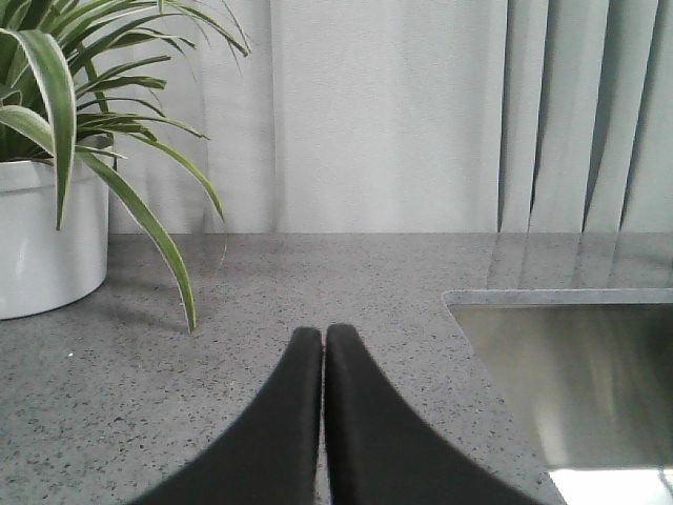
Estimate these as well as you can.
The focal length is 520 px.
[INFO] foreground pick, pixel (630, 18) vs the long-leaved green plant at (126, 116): The long-leaved green plant at (126, 116).
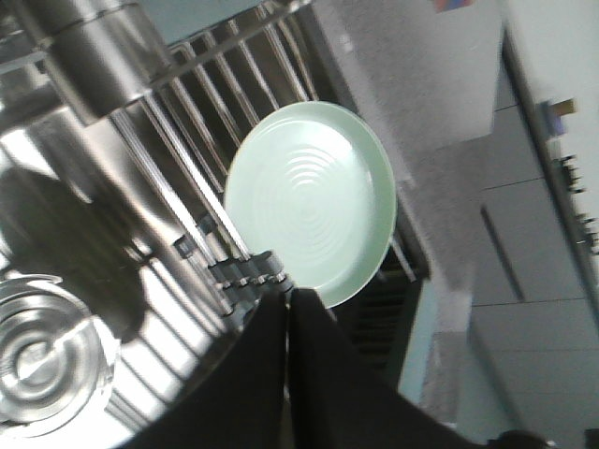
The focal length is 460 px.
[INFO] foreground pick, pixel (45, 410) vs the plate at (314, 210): Pixel (45, 410).
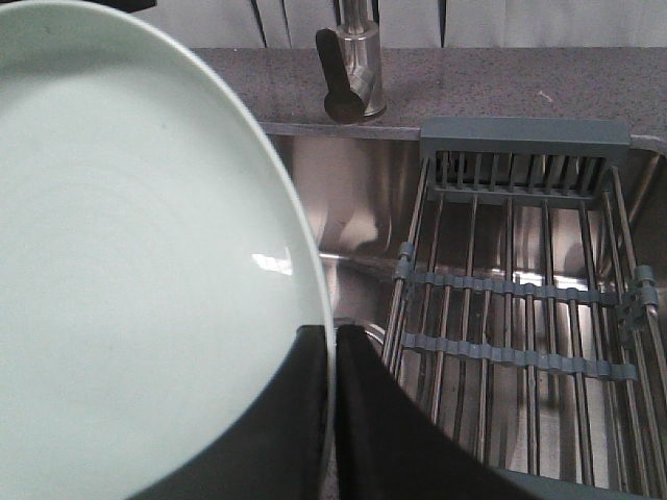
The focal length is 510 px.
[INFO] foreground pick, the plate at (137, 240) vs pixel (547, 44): The plate at (137, 240).
